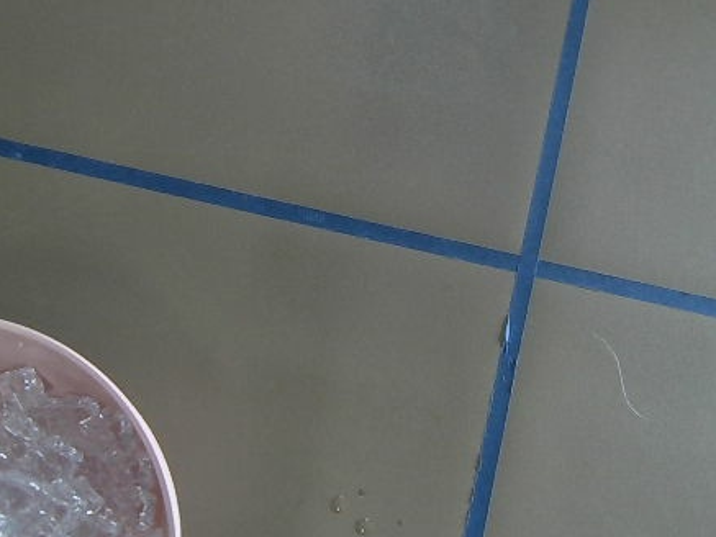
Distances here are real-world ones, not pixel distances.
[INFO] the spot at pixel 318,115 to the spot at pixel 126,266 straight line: 135 millimeters
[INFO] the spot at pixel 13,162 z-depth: 426 millimeters
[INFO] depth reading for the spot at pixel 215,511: 394 millimeters
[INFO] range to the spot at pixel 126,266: 417 millimeters
